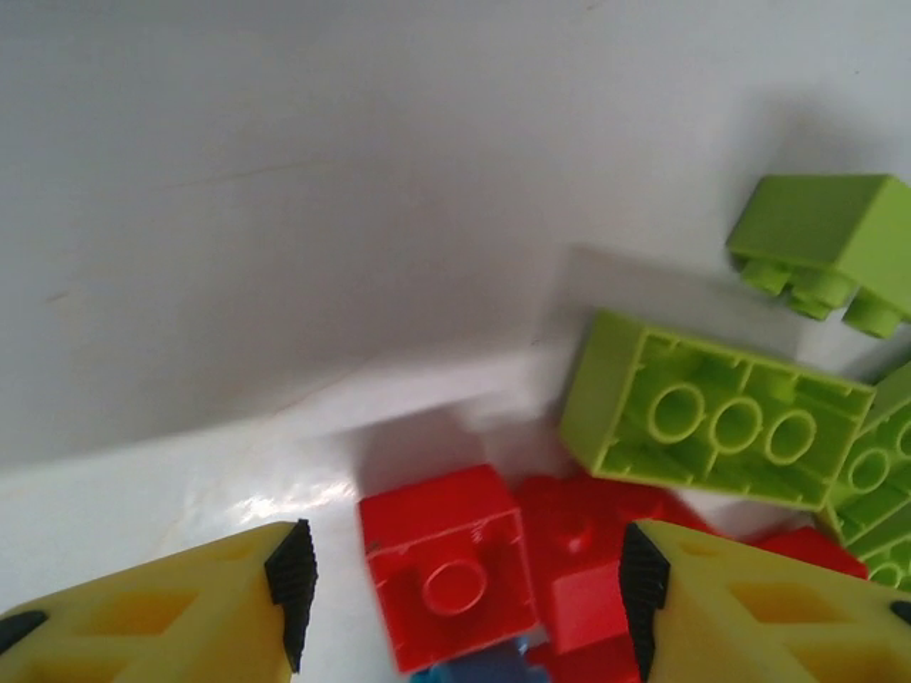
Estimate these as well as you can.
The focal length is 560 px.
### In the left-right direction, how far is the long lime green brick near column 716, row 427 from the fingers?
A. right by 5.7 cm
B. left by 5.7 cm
A

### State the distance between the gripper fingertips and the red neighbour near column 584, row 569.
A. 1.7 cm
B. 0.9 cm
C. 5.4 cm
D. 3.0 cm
D

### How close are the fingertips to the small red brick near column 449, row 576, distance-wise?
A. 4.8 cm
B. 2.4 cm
B

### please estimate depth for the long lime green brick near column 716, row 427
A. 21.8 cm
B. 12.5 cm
B

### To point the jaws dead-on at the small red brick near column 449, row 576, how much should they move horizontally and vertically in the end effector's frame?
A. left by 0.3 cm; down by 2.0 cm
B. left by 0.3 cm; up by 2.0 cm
A

